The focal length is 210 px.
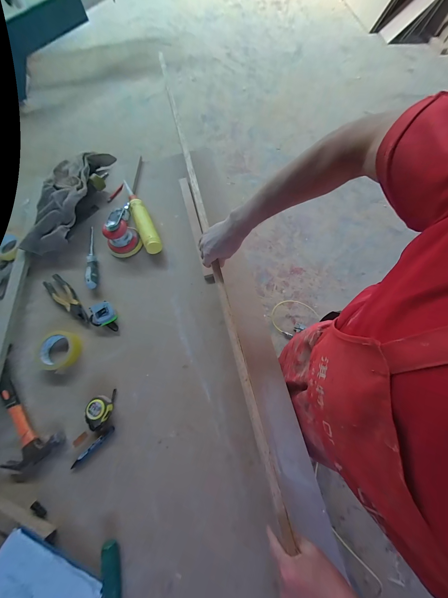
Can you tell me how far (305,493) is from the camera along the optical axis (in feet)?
1.496

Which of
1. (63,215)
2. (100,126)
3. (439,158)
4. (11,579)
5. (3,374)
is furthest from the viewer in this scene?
(100,126)

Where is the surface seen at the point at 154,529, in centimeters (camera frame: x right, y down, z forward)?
(-14.6, 48.3, 44.3)

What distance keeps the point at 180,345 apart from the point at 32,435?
1.269ft

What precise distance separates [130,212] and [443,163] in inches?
28.63

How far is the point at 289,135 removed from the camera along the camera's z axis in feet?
6.870

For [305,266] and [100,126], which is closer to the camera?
[305,266]

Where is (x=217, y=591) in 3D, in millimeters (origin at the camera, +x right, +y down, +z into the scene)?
(-13, 596, 431)

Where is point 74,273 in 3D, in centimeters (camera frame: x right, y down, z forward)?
(-46.1, -7.8, 65.1)

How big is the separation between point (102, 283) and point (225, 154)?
1.956 meters

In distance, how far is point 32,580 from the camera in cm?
39.0

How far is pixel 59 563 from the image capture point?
0.402m

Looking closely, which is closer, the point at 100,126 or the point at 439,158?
the point at 439,158

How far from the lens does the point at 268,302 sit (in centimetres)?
145.5

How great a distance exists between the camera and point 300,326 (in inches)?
53.42

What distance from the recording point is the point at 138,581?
1.370 ft

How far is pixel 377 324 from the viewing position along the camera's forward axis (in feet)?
0.684

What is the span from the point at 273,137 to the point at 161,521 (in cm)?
277.8

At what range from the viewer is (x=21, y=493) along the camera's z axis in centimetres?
45.4

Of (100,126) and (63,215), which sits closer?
(63,215)

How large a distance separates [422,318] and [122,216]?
0.724 meters

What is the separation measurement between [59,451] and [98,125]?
8.724ft

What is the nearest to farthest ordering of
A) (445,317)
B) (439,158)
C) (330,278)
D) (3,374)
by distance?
(445,317) < (439,158) < (3,374) < (330,278)
